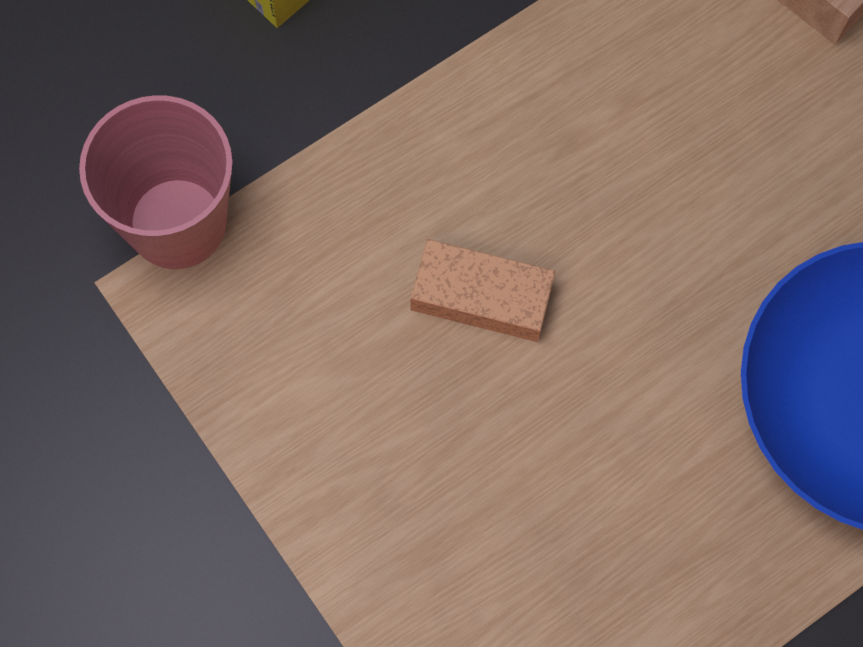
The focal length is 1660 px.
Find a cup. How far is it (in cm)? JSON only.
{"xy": [160, 179], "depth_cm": 95.1}
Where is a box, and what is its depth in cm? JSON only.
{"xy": [482, 290], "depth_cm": 91.9}
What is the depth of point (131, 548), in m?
0.90
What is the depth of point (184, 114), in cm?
89.0
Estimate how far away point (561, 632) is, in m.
0.89
